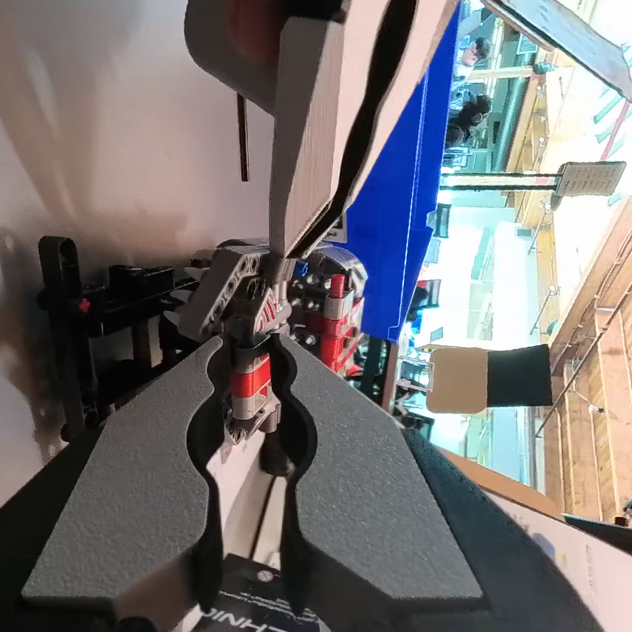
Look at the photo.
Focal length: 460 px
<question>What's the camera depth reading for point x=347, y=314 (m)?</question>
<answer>Depth: 0.187 metres.</answer>
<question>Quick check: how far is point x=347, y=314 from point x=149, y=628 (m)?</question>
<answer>My estimate is 0.145 metres.</answer>
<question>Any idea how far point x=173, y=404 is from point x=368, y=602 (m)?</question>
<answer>I'd say 0.056 metres.</answer>
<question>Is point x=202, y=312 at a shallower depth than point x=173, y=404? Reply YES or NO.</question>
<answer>NO</answer>
